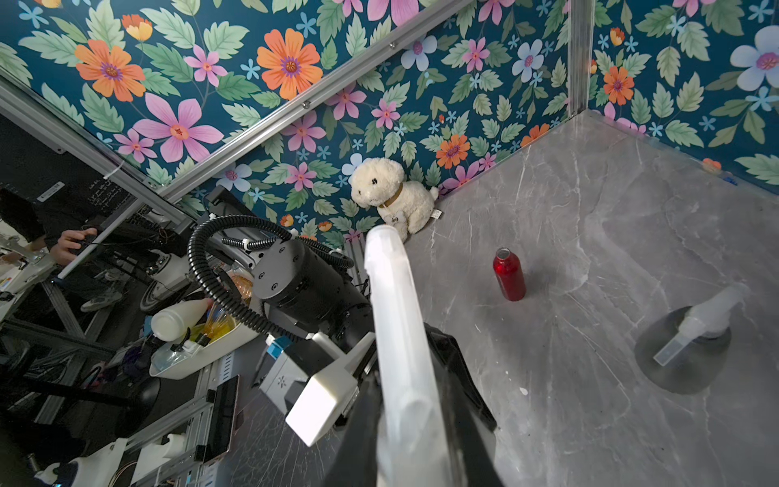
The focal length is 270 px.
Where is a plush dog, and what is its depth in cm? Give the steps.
Location: (404, 201)
Opposite edges: (359, 165), (427, 220)
Size in the image = sqrt((427 - 359)^2 + (220 - 165)^2) = 87 px
Real size: about 22.3 cm
Distance from the camera = focal length * real size / size in the image = 270 * 22.3 / 87 = 69.2 cm
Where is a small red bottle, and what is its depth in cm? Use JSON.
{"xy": [507, 266], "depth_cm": 47.7}
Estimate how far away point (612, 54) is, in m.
0.625
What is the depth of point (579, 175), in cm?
64.6
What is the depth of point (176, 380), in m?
0.844
